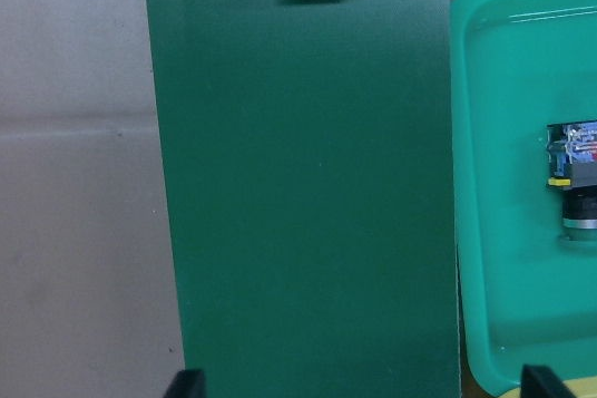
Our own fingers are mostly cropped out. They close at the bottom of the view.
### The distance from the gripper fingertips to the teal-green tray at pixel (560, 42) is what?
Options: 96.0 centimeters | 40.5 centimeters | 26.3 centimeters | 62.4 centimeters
26.3 centimeters

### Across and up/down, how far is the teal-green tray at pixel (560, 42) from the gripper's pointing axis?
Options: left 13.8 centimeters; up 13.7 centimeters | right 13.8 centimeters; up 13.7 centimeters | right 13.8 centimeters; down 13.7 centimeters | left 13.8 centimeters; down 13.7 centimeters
right 13.8 centimeters; up 13.7 centimeters

